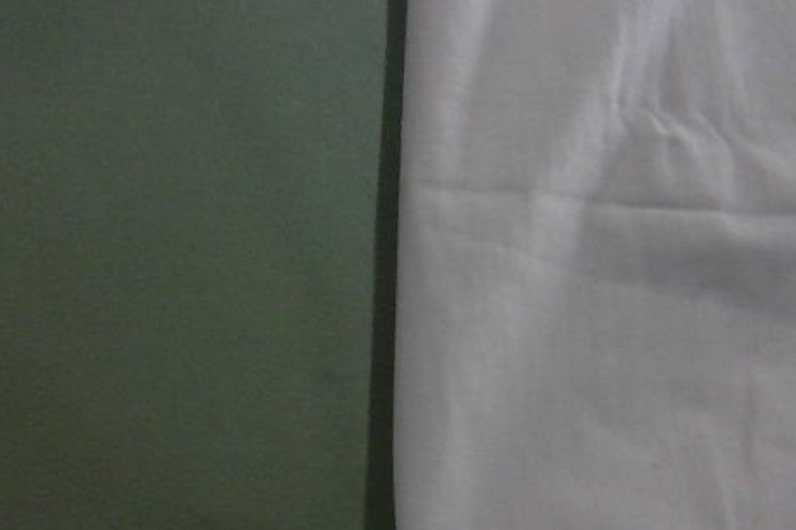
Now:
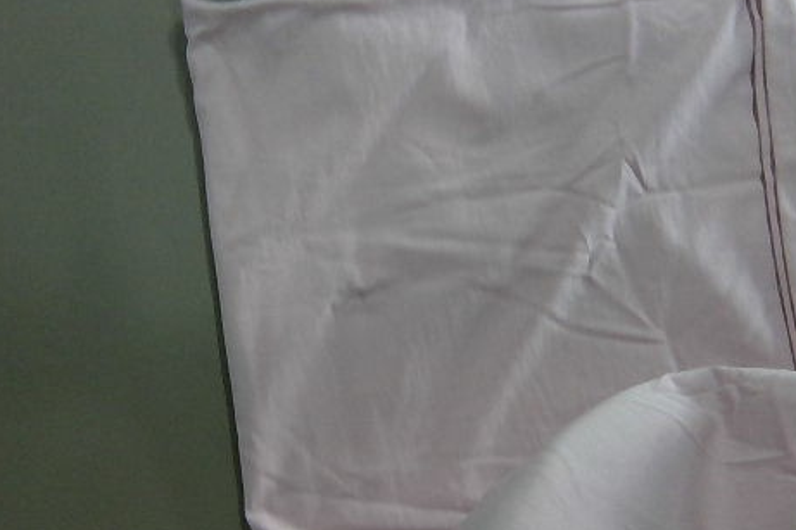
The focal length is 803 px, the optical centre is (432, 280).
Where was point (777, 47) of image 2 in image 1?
out of view
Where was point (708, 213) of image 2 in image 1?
out of view
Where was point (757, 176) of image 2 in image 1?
out of view
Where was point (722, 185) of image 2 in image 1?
out of view
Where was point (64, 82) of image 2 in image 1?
out of view
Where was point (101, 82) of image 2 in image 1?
out of view
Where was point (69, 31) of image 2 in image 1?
out of view
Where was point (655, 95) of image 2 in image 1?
out of view
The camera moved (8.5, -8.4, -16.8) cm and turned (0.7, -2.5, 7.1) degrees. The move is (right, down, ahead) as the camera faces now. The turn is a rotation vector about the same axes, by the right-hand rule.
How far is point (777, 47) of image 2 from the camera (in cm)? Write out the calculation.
In image 1: out of view, so can't triangulate
Depth by eye ≈ 40.3 cm
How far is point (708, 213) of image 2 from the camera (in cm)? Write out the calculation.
In image 1: out of view, so can't triangulate
Depth by eye ≈ 38.5 cm
